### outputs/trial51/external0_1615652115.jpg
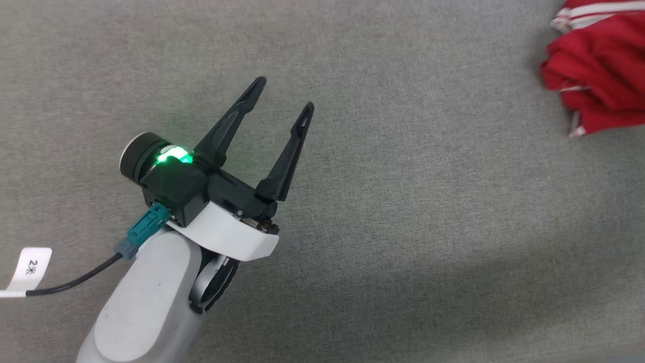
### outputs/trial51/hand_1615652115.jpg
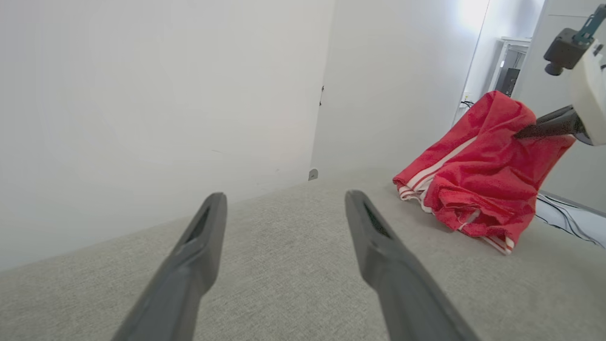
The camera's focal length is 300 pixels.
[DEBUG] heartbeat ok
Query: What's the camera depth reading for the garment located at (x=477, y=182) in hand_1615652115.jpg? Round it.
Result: 41 centimeters
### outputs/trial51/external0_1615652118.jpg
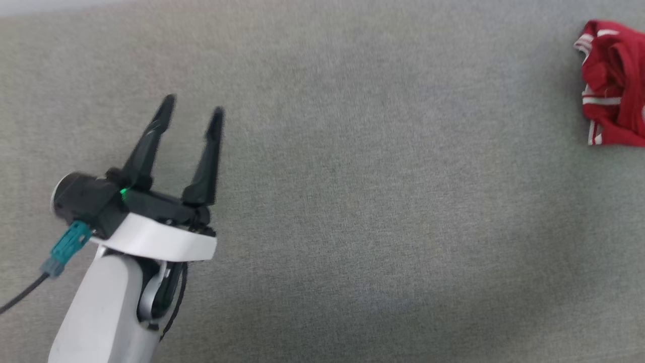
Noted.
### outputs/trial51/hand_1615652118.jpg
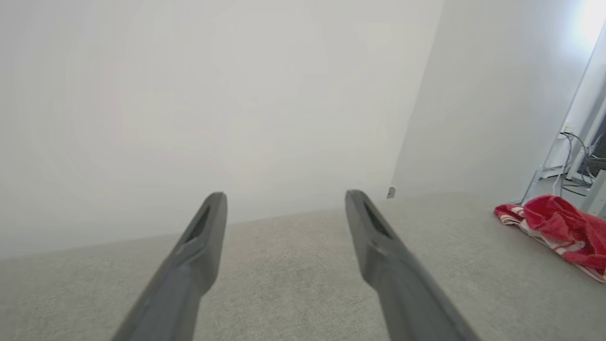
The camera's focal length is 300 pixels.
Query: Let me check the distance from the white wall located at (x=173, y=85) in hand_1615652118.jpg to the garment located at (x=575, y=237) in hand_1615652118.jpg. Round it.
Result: 57 centimeters
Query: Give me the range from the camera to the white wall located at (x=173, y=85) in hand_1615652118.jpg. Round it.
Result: 40 centimeters
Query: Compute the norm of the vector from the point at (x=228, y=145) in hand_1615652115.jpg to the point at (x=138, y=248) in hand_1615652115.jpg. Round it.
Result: 29 centimeters
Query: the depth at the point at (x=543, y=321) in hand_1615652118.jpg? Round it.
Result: 27 centimeters
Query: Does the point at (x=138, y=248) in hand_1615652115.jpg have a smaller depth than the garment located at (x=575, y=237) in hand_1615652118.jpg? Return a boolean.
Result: true
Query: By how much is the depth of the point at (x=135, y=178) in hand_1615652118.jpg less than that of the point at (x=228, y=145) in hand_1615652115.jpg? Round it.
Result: 11 centimeters
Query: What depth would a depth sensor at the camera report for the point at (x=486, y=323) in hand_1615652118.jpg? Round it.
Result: 26 centimeters
